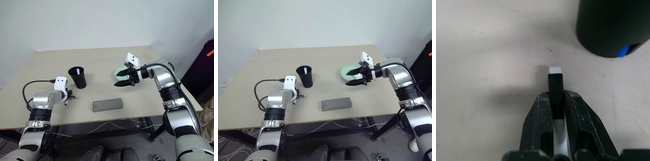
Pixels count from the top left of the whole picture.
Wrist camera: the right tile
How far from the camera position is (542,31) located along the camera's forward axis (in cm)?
13.2

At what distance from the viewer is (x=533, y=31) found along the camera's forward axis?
0.13 m

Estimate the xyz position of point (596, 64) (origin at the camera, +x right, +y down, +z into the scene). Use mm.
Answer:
(49, -15, 121)

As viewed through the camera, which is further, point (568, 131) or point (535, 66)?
point (535, 66)

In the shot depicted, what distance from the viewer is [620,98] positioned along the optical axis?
111 millimetres

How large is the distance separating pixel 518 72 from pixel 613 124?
3.53 inches

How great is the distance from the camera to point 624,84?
0.377 feet

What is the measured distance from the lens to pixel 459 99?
112 millimetres

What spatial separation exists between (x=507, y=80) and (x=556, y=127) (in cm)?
5.6

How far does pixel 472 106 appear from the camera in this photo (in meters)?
0.11

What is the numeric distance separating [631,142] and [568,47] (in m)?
0.09

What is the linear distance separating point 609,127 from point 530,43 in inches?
3.97

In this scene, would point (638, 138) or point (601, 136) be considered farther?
point (638, 138)

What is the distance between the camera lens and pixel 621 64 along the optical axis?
0.12 m

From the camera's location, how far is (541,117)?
67 mm

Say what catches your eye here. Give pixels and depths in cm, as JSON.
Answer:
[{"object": "black-capped marker", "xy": [555, 80], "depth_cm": 9.7}]

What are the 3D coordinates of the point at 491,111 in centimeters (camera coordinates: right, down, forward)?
(-4.2, 2.4, 10.7)

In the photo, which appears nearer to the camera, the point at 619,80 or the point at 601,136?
the point at 601,136
